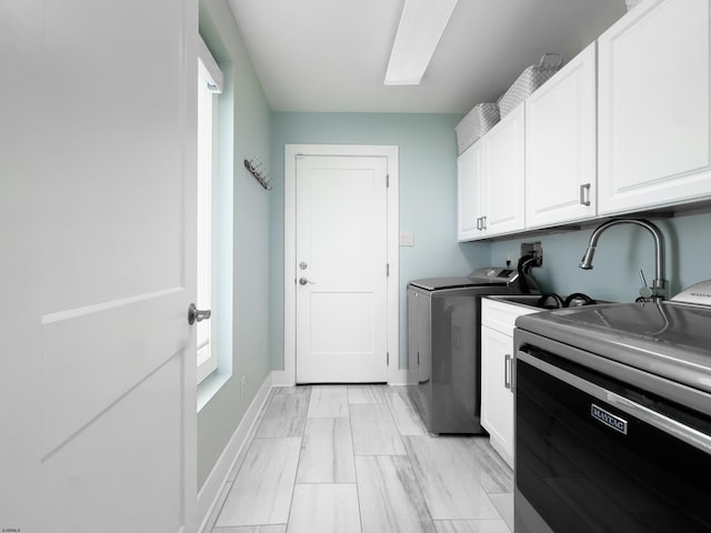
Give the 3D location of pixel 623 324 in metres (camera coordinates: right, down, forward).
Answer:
(0.64, 0.14, 0.82)

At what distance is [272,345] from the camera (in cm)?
295

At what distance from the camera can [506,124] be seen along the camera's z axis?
6.76 feet

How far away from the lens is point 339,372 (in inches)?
118

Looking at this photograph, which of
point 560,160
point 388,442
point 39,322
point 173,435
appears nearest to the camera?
point 39,322

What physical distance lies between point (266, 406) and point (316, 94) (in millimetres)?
2385

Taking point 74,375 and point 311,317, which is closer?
point 74,375

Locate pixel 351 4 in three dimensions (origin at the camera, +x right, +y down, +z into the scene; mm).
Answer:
(-19, -1298, 1725)

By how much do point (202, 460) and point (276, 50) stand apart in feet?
7.30

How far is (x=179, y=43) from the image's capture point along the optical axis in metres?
0.91

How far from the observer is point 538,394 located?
0.96 metres

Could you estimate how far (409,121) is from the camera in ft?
9.91

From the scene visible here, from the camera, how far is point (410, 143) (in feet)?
9.91

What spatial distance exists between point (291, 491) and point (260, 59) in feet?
8.06

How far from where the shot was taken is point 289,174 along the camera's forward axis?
9.71ft

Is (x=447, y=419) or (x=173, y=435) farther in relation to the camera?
(x=447, y=419)

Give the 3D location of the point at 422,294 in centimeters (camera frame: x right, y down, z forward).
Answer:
(46, 19, 237)

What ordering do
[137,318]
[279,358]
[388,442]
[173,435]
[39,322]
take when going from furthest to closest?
[279,358]
[388,442]
[173,435]
[137,318]
[39,322]

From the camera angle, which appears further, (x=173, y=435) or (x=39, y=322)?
(x=173, y=435)

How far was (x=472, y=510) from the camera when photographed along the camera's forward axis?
1.47m

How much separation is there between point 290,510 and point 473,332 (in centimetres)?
136

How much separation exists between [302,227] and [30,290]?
2.57 m

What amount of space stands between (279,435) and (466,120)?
8.40ft
